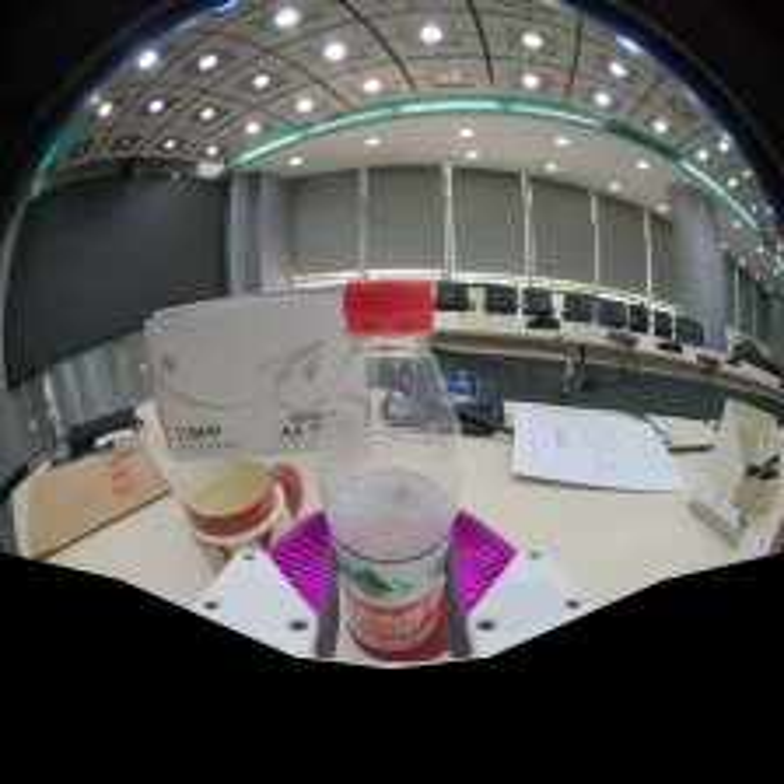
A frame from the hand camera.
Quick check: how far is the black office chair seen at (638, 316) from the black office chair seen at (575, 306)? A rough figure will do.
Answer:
1641 mm
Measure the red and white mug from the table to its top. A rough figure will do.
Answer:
92 mm
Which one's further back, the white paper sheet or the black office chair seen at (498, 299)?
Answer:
the black office chair
